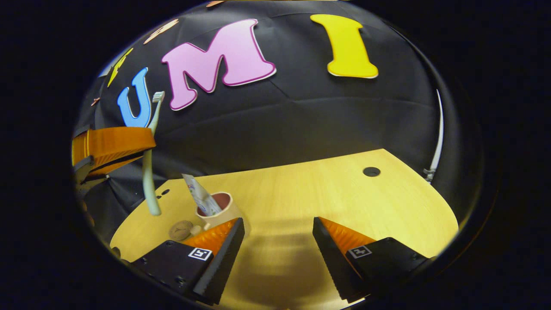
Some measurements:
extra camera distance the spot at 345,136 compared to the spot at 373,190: 15.3 cm
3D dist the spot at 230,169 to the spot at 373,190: 48.2 cm
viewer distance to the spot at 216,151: 47.0 cm
